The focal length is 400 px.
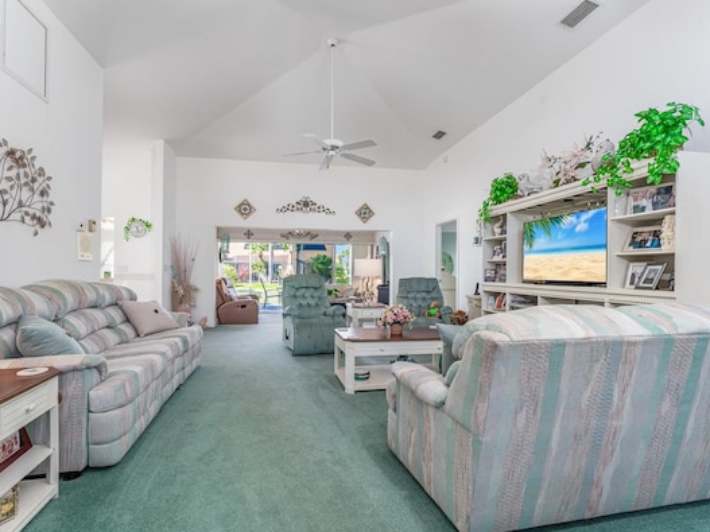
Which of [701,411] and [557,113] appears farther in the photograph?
[557,113]

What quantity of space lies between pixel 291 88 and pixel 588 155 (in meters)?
4.24

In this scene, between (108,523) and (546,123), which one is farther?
(546,123)

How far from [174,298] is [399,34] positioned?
5.56 meters

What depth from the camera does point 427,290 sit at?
6.22 meters

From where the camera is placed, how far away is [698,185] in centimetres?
292

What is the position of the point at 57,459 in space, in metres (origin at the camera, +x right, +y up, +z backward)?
(-1.47, -0.95, -1.88)

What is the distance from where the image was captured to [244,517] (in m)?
1.74

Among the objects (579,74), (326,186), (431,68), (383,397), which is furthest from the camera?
(326,186)

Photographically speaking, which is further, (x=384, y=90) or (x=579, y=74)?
(x=384, y=90)

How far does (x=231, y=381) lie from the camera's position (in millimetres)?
3858

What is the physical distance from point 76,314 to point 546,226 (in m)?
4.60

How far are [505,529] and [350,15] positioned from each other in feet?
16.0

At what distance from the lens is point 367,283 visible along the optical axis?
9.51m

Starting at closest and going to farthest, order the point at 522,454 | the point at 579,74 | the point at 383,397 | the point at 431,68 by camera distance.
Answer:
the point at 522,454, the point at 383,397, the point at 579,74, the point at 431,68

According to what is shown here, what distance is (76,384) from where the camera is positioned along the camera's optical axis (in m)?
2.06

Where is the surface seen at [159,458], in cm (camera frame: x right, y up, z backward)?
(-114, -112, -226)

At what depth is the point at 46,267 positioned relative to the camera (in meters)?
3.33

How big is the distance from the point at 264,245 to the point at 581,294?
9357 millimetres

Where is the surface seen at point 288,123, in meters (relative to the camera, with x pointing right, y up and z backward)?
(-1.15, 2.46, -6.84)

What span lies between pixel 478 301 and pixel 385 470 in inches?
155

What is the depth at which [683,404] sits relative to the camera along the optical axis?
1.64 metres

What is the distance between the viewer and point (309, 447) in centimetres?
245
